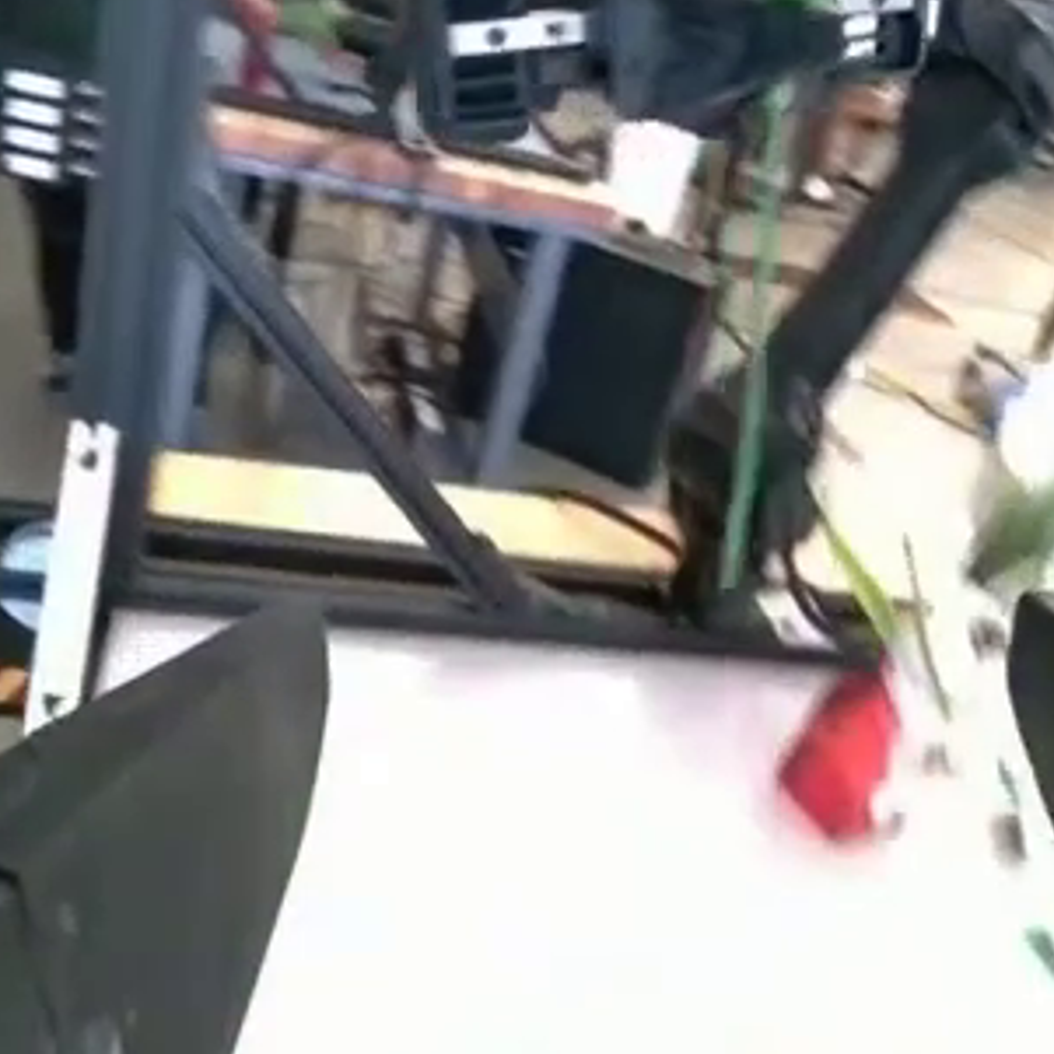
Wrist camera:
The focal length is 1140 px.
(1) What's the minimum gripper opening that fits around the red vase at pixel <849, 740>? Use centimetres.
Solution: 5.6 centimetres or so.
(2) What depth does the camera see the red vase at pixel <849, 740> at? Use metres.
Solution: The depth is 0.614 metres.
